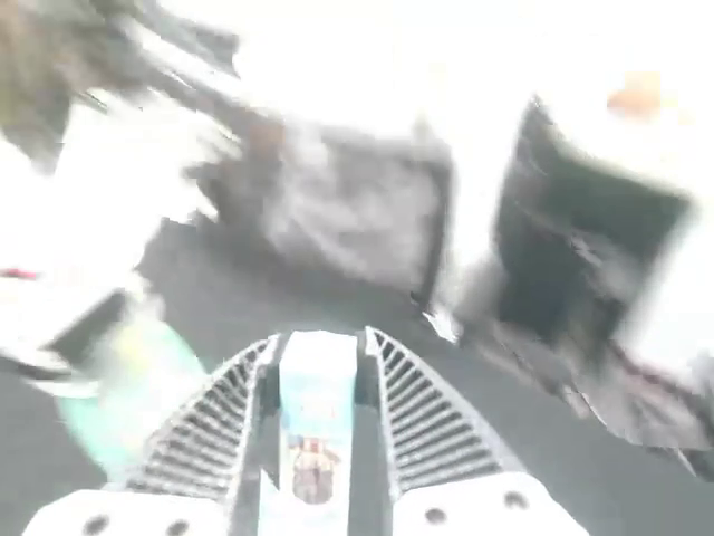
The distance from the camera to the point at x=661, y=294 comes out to 57.2 inches.
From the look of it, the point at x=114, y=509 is 2.8 inches from the camera.
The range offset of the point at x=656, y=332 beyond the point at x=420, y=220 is 32.8 inches.
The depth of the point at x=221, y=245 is 24.0 inches.
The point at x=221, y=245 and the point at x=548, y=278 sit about 47.1 inches from each other.
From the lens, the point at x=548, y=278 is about 60.4 inches away.
